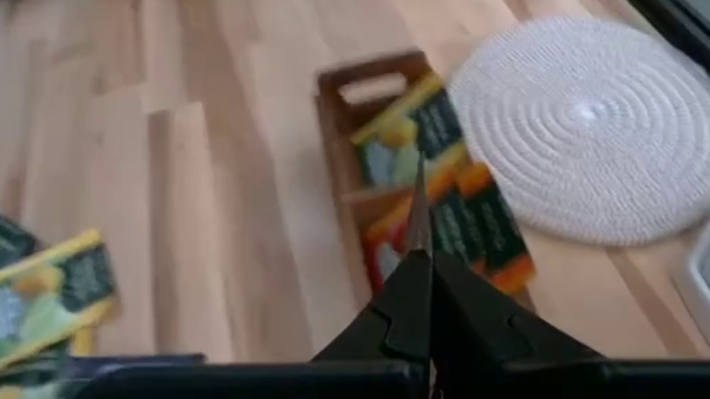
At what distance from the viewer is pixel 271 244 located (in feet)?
0.947

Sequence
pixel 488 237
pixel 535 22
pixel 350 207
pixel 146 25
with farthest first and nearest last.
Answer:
pixel 146 25 → pixel 535 22 → pixel 350 207 → pixel 488 237

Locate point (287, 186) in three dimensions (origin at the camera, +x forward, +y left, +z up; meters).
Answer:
(0.310, 0.045, 0.009)

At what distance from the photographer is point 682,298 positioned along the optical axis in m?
0.231

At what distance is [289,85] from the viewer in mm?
359

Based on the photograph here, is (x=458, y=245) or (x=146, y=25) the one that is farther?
(x=146, y=25)

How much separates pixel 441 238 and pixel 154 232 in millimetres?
195

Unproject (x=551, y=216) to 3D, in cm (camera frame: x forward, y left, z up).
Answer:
(26.3, -11.9, -1.1)

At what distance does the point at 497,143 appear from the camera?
29.5 cm

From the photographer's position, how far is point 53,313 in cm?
28.0

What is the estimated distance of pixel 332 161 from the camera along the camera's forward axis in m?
0.256

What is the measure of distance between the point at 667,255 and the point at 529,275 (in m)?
0.118

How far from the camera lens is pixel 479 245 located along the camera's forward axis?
20.7cm

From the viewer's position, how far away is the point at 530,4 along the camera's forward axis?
37.1cm

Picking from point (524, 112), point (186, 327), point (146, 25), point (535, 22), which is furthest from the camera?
point (146, 25)

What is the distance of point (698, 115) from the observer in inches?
11.10

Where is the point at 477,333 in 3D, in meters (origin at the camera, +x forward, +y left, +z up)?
(0.065, -0.018, -0.020)

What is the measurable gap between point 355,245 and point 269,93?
18.1 centimetres

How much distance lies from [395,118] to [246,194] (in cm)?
11.4

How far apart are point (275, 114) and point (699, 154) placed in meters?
0.293

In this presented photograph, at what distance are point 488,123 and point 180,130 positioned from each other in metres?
0.229

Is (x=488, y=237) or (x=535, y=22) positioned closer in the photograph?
(x=488, y=237)

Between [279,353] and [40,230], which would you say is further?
[40,230]
